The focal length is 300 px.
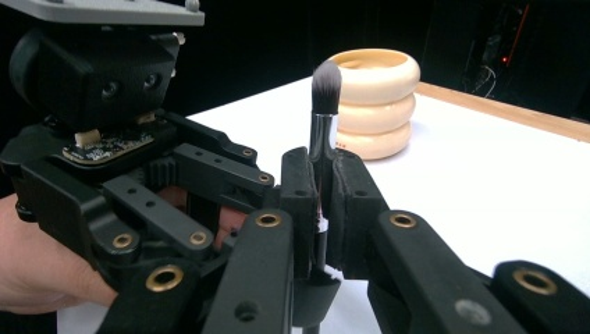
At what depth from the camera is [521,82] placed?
1.59 meters

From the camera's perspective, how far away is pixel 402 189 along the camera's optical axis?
0.29m

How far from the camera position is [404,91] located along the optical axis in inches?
11.36

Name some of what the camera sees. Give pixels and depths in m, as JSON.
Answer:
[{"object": "brush", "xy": [323, 131], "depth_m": 0.108}]

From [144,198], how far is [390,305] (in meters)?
0.09

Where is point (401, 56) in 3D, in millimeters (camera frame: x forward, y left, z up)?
(317, -113, 116)

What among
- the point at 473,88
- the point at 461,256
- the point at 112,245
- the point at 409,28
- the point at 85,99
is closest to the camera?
the point at 112,245

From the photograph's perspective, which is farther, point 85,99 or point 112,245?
point 85,99

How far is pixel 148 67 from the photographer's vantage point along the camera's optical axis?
0.13 meters

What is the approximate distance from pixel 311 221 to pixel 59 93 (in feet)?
0.35

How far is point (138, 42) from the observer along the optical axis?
0.449 feet

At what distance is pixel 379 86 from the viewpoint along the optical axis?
27.8 cm

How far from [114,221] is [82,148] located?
0.04 metres

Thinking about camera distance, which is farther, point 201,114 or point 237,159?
point 201,114

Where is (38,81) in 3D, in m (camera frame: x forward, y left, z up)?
(0.113, 0.096, 0.032)

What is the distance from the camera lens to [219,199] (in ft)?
0.48

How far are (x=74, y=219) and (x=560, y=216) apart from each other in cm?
32.4

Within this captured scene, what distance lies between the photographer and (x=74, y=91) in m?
0.11
